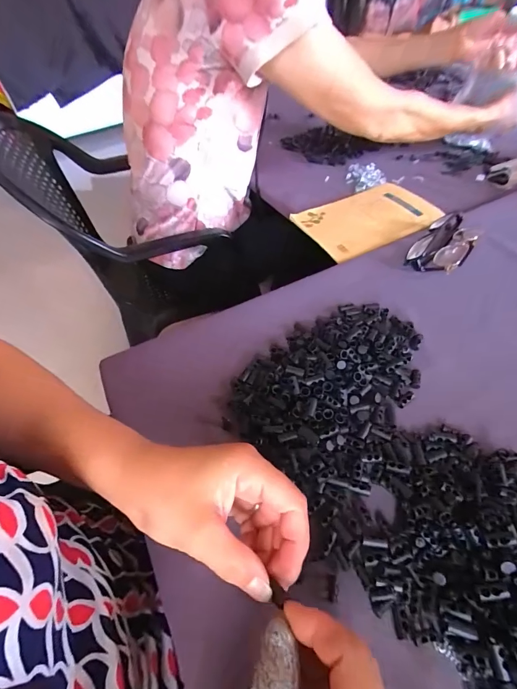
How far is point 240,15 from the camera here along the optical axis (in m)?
0.45

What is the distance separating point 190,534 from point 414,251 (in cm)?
44.0

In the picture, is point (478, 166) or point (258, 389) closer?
point (258, 389)

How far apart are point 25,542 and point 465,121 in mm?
826

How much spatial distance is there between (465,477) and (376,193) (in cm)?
49.0

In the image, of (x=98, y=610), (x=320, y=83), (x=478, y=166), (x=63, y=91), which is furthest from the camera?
(x=63, y=91)

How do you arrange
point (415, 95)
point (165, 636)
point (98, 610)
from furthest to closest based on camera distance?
point (415, 95), point (165, 636), point (98, 610)

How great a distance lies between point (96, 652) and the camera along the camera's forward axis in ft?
0.68

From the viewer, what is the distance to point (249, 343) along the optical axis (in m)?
0.39

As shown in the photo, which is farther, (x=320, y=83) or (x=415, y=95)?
(x=415, y=95)

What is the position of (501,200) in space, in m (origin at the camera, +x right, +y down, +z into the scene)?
(0.388, -0.231, 0.554)

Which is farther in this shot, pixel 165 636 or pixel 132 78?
pixel 132 78

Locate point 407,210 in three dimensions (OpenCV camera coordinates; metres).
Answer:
(0.245, -0.221, 0.571)

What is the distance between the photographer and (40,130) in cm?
73.6

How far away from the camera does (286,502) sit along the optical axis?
21.0cm

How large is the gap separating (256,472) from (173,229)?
1.899 ft

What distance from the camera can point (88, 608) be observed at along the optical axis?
22.0cm

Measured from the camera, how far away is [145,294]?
0.75 meters

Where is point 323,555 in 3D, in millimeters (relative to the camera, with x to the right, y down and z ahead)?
(48, 156, 257)

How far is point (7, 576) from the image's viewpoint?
0.517 feet

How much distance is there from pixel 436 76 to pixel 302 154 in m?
0.68

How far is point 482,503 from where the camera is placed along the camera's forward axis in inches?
10.37

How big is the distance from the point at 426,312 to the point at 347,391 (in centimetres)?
23.0
